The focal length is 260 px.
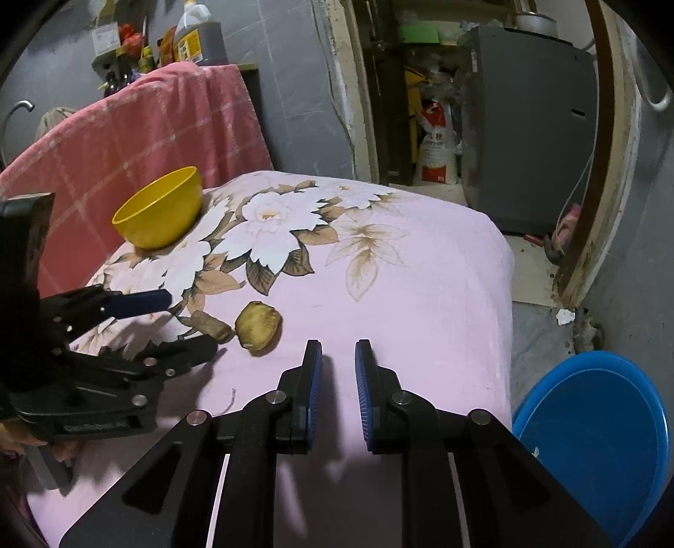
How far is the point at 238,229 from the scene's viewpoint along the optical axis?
228 mm

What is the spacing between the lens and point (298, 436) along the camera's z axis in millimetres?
60

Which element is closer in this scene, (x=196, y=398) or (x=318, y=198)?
(x=196, y=398)

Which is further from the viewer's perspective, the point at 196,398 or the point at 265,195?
the point at 265,195

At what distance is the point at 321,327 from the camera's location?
138 mm

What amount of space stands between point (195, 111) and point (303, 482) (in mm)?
539

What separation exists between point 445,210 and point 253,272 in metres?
0.168

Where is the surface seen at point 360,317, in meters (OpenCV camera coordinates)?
(0.014, 0.019, 0.136)

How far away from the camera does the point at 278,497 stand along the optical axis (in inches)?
3.17

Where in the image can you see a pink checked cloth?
(127, 139)

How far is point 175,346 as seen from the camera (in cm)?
12.2

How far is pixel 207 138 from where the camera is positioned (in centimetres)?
40.2

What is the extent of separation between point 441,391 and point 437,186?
144.4 centimetres

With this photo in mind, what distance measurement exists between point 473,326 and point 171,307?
23.0cm

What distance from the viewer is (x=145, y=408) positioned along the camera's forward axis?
3.16 inches

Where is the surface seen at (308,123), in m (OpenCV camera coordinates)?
(-0.063, -0.390, 0.555)

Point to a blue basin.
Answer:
(594, 439)

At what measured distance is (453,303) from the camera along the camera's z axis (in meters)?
0.133
